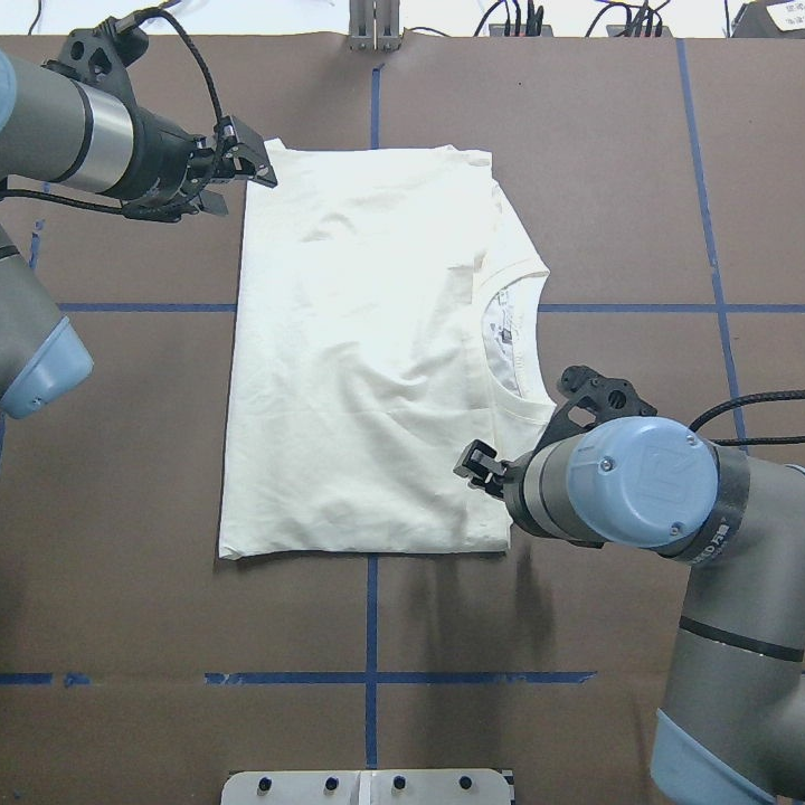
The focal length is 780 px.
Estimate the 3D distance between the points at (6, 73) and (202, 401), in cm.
42.2
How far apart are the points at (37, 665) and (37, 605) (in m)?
0.057
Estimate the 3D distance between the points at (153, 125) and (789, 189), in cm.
76.6
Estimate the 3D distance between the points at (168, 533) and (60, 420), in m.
0.178
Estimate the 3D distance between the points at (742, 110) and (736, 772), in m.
0.835
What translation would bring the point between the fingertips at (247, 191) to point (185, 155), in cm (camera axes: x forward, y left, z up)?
-13.0, 2.6, -0.6
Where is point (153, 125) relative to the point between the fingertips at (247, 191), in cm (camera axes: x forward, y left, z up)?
-15.6, 4.4, 0.9
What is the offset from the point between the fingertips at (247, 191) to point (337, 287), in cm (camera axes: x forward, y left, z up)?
12.6, -7.8, -7.6
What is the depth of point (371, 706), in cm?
74.7
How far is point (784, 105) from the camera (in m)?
1.007
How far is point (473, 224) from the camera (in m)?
0.903
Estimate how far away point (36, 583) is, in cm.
78.8
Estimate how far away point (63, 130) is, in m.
0.529
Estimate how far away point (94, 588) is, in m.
0.786
